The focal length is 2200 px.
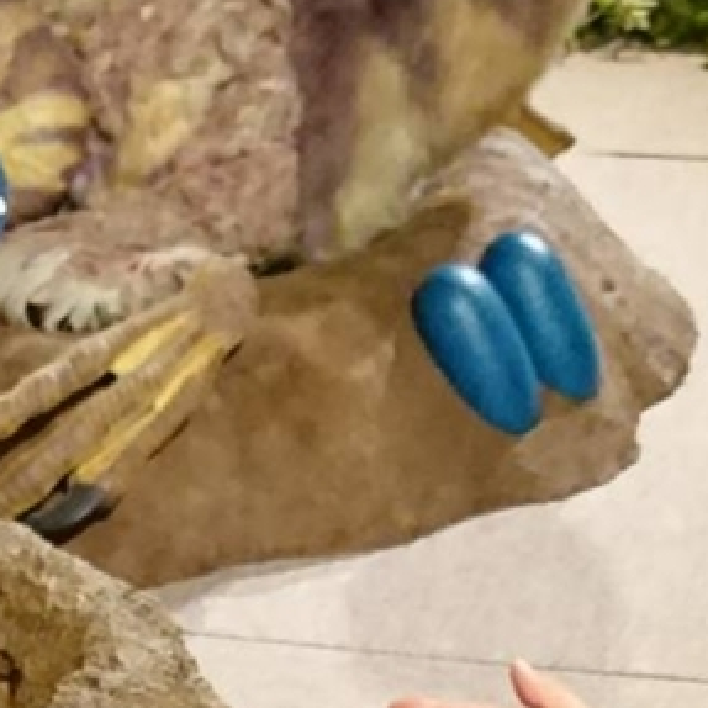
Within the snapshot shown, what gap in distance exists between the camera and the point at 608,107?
3.48 meters

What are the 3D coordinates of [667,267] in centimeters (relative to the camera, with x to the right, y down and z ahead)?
(42, -12, 294)

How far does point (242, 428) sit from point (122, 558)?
0.19 meters

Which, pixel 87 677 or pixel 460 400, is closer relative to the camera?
pixel 87 677

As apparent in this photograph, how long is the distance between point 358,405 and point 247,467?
0.14m

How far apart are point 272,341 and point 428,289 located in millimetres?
180

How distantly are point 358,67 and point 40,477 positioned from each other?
1.99 feet

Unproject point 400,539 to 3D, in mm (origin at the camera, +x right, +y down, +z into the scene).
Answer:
(49, 193, 2303)

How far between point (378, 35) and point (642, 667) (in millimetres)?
759

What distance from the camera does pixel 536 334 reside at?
2414 millimetres

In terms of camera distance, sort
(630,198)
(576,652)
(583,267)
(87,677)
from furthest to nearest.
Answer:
1. (630,198)
2. (583,267)
3. (576,652)
4. (87,677)

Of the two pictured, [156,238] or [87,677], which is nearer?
[87,677]

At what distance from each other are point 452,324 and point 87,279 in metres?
0.39

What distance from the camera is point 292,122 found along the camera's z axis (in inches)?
96.3

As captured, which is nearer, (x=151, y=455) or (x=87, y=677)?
(x=87, y=677)

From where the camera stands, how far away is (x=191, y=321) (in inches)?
89.4

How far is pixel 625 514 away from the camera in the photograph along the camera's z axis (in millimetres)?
2392

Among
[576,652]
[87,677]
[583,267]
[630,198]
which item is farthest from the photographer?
[630,198]

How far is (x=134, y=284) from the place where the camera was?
2.29 m

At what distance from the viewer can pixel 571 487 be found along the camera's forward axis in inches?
95.0

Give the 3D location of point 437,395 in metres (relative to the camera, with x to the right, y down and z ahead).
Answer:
(0.09, 0.04, 2.37)

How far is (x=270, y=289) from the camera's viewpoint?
246 centimetres

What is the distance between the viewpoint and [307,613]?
2.20 m
